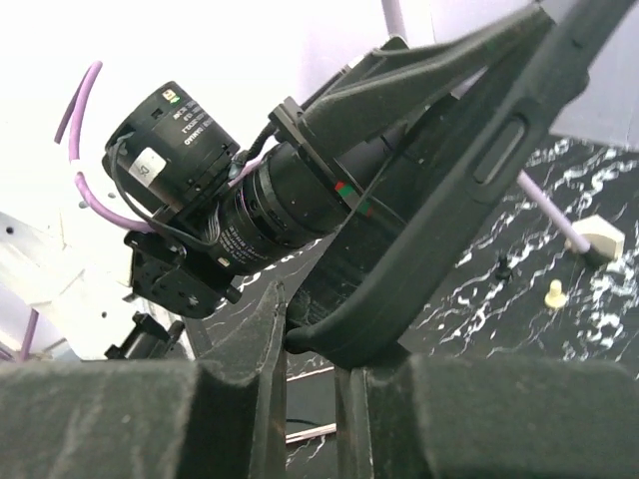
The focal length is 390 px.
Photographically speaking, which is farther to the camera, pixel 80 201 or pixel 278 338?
pixel 80 201

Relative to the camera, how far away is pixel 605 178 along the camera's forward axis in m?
0.580

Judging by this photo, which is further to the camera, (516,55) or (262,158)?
(262,158)

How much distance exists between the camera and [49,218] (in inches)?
10.34

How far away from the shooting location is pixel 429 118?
0.129 m

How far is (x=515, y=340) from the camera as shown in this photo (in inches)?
16.97

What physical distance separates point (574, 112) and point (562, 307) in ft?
1.356

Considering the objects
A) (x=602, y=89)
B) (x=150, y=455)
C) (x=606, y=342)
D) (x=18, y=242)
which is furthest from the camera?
(x=602, y=89)

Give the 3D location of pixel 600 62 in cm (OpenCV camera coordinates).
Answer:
(43.5, -28.1, 59.9)

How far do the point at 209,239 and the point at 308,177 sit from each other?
8.4cm

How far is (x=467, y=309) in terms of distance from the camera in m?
0.482

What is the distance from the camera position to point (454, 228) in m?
0.080

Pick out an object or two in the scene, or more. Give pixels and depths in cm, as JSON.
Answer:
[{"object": "case", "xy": [439, 220], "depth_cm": 8.1}]

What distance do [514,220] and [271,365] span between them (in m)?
0.582

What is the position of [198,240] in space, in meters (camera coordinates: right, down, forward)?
(-0.073, -0.002, 0.235)

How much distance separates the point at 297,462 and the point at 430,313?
45.5 cm

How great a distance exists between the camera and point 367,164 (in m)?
0.159

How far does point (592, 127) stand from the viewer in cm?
65.5
